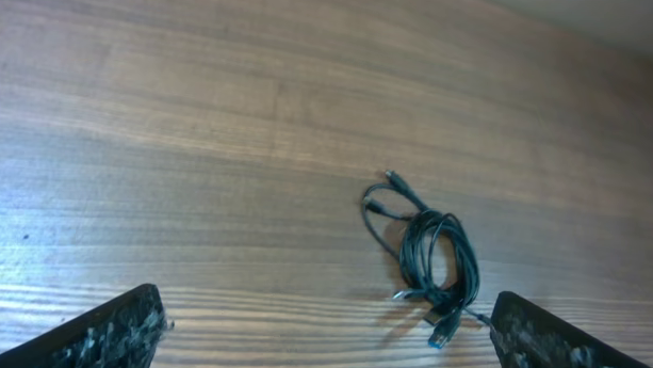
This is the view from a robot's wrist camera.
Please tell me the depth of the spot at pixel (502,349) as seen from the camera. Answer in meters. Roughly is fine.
0.09 m
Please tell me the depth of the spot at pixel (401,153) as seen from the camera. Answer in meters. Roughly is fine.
0.40 m
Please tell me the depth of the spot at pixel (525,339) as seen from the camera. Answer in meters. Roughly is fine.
0.08 m
